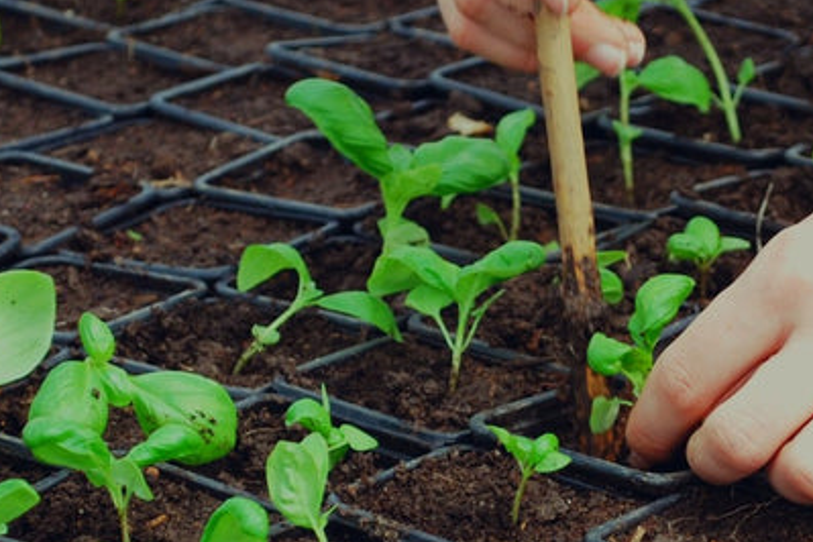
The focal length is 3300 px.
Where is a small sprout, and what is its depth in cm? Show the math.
Pixel: (153, 406)
Edges: (29, 408), (235, 435)
Span in the image = sqrt((235 - 29)^2 + (435 - 408)^2) = 208 px
Physical span ≈ 5.0 cm
Depth = focal length * physical span / span in the image = 3300 * 5.0 / 208 = 79.3 cm
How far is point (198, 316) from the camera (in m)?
0.918
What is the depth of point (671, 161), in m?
1.018
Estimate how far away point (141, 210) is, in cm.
98.6
